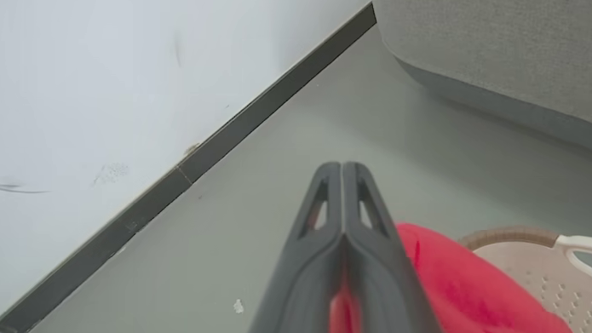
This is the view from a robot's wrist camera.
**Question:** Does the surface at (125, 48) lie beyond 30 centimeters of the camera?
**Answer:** yep

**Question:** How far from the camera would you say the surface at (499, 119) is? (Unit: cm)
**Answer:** 55.7 centimeters

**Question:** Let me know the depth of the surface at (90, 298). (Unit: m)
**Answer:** 0.623 meters

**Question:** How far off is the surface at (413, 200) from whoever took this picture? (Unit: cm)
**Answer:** 53.3 centimeters

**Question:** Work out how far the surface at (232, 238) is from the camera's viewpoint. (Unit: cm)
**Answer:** 60.1 centimeters

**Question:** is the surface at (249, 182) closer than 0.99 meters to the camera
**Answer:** yep

